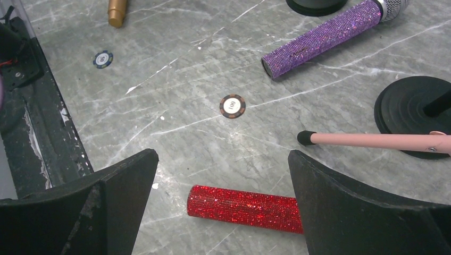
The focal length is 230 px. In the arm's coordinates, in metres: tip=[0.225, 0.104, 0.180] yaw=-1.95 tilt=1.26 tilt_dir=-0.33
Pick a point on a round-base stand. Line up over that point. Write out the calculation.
Round-base stand: pixel (412, 106)
Going straight down, the gripper lands at: (247, 188)
Offset right in the image ≈ 0.221 m
Offset up in the image ≈ 0.098 m
Image right, in the arm's axes = (cos(yaw), sin(yaw)) = (cos(-1.95), sin(-1.95)) = (-0.370, -0.929)
Image up, in the arm's axes = (-sin(yaw), cos(yaw)) = (0.929, -0.370)
Move = offset right · image right + offset up · image up = 0.221 · (-0.370, -0.929) + 0.098 · (0.929, -0.370) = (0.009, -0.242) m
New position = tip + move = (0.225, 0.104) + (0.009, -0.242) = (0.234, -0.138) m
Distance to move = √(0.009² + (-0.242)²) = 0.242 m
Already lined up (within 0.02 m)? 0.242 ≥ 0.02, so no
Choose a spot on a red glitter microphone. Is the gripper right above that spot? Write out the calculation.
Red glitter microphone: pixel (265, 211)
Going straight down, the gripper lands at: (247, 188)
Offset right in the image ≈ 0.024 m
Offset up in the image ≈ -0.029 m
Image right, in the arm's axes = (cos(yaw), sin(yaw)) = (cos(-1.95), sin(-1.95)) = (-0.370, -0.929)
Image up, in the arm's axes = (-sin(yaw), cos(yaw)) = (0.929, -0.370)
Move = offset right · image right + offset up · image up = 0.024 · (-0.370, -0.929) + (-0.029) · (0.929, -0.370) = (-0.036, -0.012) m
New position = tip + move = (0.225, 0.104) + (-0.036, -0.012) = (0.189, 0.092) m
Distance to move = √((-0.036)² + (-0.012)²) = 0.038 m
Lined up (within 0.02 m)? 0.038 ≥ 0.02, so no
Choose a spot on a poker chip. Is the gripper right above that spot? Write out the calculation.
Poker chip: pixel (232, 104)
Going straight down, the gripper lands at: (247, 188)
Offset right in the image ≈ -0.018 m
Offset up in the image ≈ 0.126 m
Image right, in the arm's axes = (cos(yaw), sin(yaw)) = (cos(-1.95), sin(-1.95)) = (-0.370, -0.929)
Image up, in the arm's axes = (-sin(yaw), cos(yaw)) = (0.929, -0.370)
Move = offset right · image right + offset up · image up = -0.018 · (-0.370, -0.929) + 0.126 · (0.929, -0.370) = (0.124, -0.030) m
New position = tip + move = (0.225, 0.104) + (0.124, -0.030) = (0.349, 0.074) m
Distance to move = √(0.124² + (-0.030)²) = 0.128 m
Lined up (within 0.02 m)? 0.128 ≥ 0.02, so no
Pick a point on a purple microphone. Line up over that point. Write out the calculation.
Purple microphone: pixel (373, 11)
Going straight down, the gripper lands at: (247, 188)
Offset right in the image ≈ 0.195 m
Offset up in the image ≈ 0.242 m
Image right, in the arm's axes = (cos(yaw), sin(yaw)) = (cos(-1.95), sin(-1.95)) = (-0.370, -0.929)
Image up, in the arm's axes = (-sin(yaw), cos(yaw)) = (0.929, -0.370)
Move = offset right · image right + offset up · image up = 0.195 · (-0.370, -0.929) + 0.242 · (0.929, -0.370) = (0.153, -0.271) m
New position = tip + move = (0.225, 0.104) + (0.153, -0.271) = (0.378, -0.167) m
Distance to move = √(0.153² + (-0.271)²) = 0.311 m
Already lined up (within 0.02 m)? 0.311 ≥ 0.02, so no
